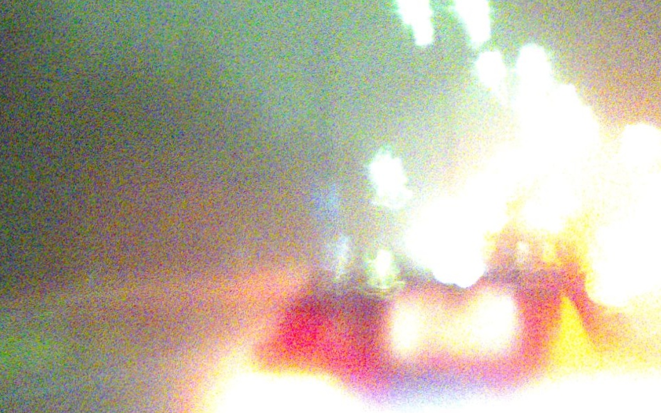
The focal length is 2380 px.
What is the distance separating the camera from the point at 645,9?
40225mm

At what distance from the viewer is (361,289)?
8.67 metres

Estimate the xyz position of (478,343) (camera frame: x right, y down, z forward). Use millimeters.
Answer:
(502, 460, 8051)

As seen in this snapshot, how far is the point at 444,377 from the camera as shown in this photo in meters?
8.04

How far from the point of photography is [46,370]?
29574 millimetres

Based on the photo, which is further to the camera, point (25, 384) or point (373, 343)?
point (25, 384)

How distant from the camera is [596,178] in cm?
4022

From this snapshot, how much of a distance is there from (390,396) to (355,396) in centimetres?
13

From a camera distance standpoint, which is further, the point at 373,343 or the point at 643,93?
the point at 643,93

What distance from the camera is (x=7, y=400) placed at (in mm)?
26159

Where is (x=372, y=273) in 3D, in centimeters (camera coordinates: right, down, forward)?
(15, 23, 815)

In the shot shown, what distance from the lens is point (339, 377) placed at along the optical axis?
8052 millimetres

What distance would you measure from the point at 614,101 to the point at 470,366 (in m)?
32.6

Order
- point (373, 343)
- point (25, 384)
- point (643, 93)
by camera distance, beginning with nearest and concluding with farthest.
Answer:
point (373, 343) → point (25, 384) → point (643, 93)

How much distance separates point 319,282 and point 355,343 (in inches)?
10.8

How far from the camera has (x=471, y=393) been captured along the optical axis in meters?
7.98

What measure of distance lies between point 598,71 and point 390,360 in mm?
32750

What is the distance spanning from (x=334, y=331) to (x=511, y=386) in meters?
0.72

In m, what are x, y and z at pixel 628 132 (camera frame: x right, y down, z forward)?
(5.05, -1.25, 40.33)

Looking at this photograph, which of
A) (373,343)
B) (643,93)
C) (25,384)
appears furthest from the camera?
(643,93)

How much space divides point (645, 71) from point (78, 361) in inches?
512

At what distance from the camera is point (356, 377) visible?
8.05 m
